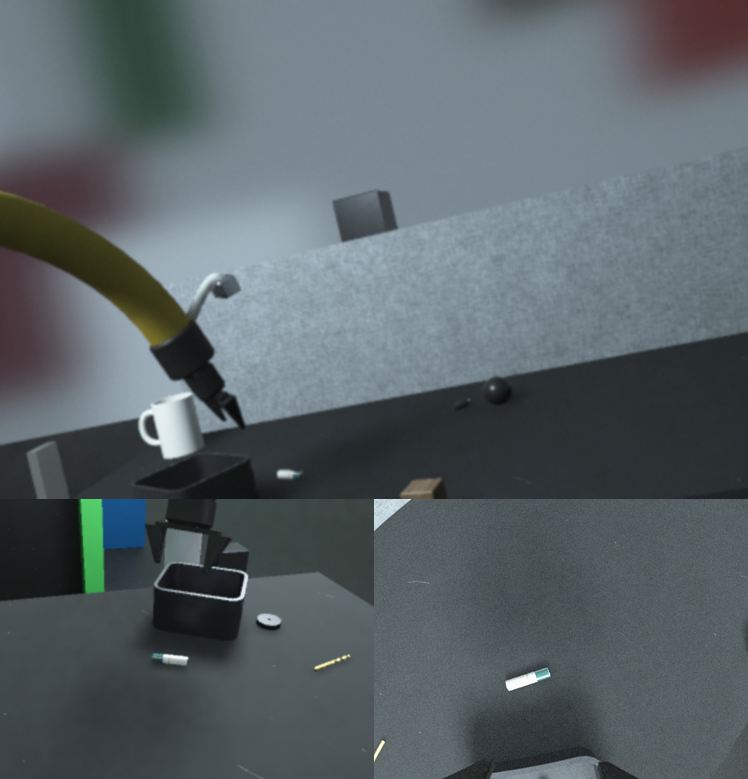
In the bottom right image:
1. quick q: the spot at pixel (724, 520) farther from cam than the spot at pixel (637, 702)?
yes
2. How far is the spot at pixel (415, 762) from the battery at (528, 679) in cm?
16.0
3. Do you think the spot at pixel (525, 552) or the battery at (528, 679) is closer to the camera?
battery at (528, 679)
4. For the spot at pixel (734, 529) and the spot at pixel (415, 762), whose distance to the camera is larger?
spot at pixel (734, 529)
